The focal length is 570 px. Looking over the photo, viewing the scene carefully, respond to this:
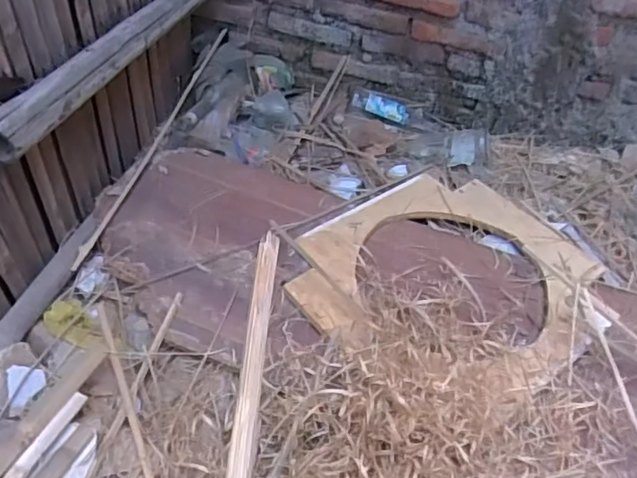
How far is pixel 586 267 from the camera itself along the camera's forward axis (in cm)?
99.4

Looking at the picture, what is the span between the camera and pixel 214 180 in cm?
111.9

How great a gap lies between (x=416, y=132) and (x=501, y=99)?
7.98 inches

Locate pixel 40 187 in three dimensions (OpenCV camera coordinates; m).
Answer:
(-0.446, -0.083, 0.916)

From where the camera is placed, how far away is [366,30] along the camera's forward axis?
1.303 m

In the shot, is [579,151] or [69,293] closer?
[69,293]

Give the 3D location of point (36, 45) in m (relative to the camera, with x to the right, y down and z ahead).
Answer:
(-0.413, -0.284, 0.834)

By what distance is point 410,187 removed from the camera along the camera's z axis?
1126 mm

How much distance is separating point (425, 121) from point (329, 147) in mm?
266

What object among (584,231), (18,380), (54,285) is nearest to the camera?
(18,380)

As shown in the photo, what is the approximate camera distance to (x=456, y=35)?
124.4cm

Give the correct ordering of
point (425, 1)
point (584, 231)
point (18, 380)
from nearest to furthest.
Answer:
point (18, 380), point (584, 231), point (425, 1)

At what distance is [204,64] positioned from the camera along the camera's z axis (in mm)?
1306

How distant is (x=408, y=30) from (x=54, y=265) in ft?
2.883

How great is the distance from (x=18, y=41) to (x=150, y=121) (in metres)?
0.443

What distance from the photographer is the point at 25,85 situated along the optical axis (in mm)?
814

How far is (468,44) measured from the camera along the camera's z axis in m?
1.248

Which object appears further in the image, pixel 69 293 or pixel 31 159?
pixel 69 293

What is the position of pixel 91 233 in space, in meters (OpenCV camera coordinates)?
(-0.401, -0.009, 1.008)

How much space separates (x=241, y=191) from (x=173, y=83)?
14.15 inches

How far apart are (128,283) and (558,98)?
0.986 m

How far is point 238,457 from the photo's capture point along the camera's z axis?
296mm

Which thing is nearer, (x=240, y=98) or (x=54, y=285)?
(x=54, y=285)
